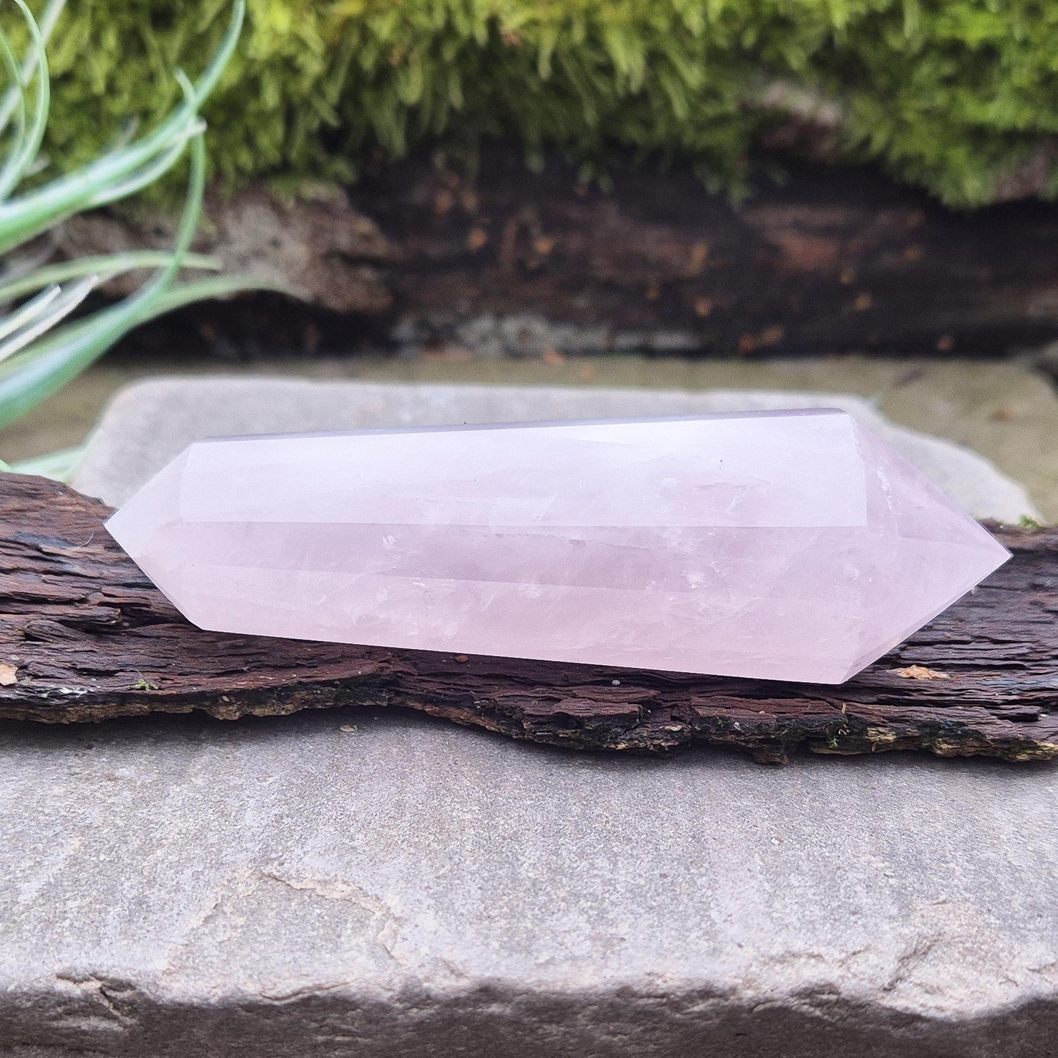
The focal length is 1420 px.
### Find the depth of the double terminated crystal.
16.3 cm

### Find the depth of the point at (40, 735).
16.8 cm

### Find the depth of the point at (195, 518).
16.7 cm

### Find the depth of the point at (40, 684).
16.3 cm

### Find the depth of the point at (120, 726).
17.0 cm

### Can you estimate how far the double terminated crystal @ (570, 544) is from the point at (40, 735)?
6.7 cm

